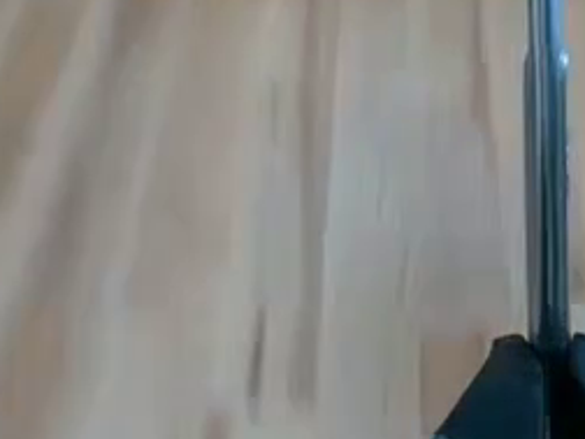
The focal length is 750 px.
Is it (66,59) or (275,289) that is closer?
(275,289)

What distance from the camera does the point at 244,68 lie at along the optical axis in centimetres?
43.8

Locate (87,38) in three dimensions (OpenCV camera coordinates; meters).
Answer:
(-0.108, -0.099, 0.457)

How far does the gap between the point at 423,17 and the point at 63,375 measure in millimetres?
284

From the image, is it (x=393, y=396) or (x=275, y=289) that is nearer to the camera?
(x=393, y=396)

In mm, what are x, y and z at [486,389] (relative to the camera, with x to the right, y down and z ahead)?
(22, 20, 84)

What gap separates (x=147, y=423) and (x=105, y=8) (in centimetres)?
25.8

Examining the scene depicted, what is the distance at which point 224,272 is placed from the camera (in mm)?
359

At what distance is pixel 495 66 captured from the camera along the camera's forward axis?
43.4 cm

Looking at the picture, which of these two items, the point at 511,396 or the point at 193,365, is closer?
the point at 511,396

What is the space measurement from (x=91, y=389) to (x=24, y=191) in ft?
0.367

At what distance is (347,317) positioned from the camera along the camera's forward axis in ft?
1.118

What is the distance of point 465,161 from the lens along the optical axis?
0.392 m

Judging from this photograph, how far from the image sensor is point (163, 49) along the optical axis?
0.450 metres

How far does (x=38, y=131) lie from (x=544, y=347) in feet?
1.185

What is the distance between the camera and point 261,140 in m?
0.406

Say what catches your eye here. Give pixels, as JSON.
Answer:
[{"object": "silver wrench", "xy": [542, 124]}]

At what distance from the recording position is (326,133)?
1.337 ft
